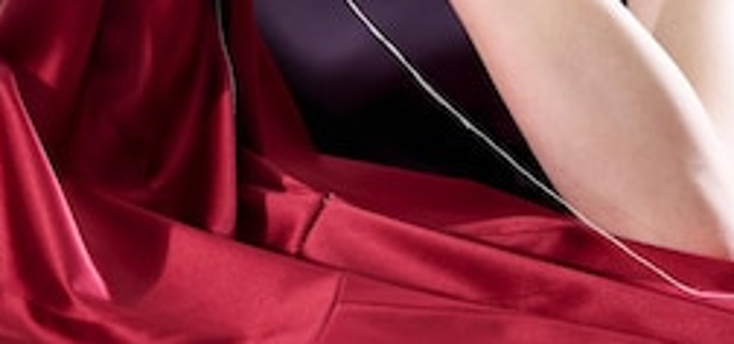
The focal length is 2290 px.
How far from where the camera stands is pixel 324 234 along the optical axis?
1.31 m

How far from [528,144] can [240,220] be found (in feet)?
0.83

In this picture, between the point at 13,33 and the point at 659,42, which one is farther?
the point at 659,42

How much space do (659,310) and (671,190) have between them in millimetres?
264

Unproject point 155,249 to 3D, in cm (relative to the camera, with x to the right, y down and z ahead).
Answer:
(-12, 4, 128)

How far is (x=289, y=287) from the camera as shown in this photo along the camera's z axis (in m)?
1.19

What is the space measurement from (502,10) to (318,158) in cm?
15

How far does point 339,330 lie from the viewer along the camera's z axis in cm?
114

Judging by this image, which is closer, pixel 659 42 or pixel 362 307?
pixel 362 307

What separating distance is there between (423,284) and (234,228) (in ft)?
0.49

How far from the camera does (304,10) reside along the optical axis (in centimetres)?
170

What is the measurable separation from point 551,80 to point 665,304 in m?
0.25

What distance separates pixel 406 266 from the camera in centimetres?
126

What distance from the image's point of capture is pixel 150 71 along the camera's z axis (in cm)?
137

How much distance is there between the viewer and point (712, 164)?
1.45 meters

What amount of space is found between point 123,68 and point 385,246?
0.21m

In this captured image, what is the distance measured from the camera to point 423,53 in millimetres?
1654

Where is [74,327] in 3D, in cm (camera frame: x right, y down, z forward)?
(-15, 8, 116)

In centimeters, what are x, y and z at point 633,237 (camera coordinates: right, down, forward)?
(17, 4, 146)

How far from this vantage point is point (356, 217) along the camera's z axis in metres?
1.30

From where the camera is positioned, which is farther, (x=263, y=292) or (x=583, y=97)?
(x=583, y=97)
